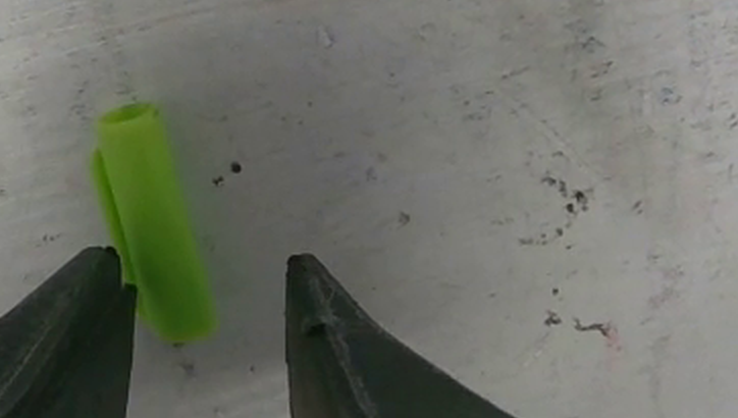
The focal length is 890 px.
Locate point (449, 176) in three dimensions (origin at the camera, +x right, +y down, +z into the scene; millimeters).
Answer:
(14, -6, 165)

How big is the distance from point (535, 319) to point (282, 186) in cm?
5.9

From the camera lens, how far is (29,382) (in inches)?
3.35

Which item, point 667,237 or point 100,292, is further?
point 667,237

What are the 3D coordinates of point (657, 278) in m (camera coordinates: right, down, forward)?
(0.056, 0.013, 0.184)

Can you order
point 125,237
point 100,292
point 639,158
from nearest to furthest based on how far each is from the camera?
point 100,292 < point 125,237 < point 639,158

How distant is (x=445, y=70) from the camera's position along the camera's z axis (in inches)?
6.18

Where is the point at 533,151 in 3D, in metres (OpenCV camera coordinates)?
(0.029, -0.011, 0.167)

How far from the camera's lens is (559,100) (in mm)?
164

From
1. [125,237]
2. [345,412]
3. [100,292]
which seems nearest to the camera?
[345,412]

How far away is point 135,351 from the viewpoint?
165 mm

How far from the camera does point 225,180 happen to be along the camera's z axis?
0.155m

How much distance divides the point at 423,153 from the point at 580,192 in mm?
32

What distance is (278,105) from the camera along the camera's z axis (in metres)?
0.152

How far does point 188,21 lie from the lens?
143 mm

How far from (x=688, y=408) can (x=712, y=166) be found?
5.5cm

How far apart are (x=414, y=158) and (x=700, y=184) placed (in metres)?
0.056

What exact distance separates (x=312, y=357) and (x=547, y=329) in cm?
9.1

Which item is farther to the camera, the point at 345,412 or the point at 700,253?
the point at 700,253

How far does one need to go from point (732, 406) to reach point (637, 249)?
4.7 cm

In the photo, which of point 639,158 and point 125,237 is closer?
point 125,237

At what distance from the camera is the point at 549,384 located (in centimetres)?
18.9

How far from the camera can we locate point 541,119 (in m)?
0.165
